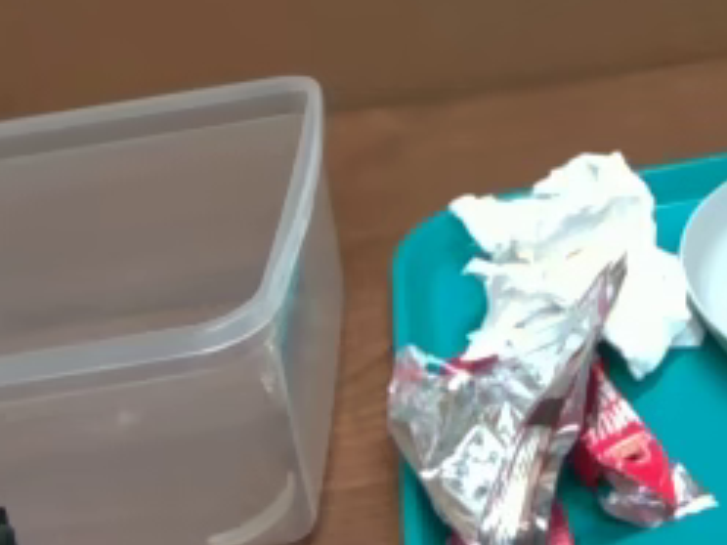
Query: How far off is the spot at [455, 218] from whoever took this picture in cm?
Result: 43.4 cm
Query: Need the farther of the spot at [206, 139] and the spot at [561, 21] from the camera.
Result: the spot at [561, 21]
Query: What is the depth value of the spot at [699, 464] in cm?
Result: 30.8 cm
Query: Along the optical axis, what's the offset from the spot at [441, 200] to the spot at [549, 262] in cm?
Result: -15.2 cm
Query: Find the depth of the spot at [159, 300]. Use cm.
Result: 45.6 cm
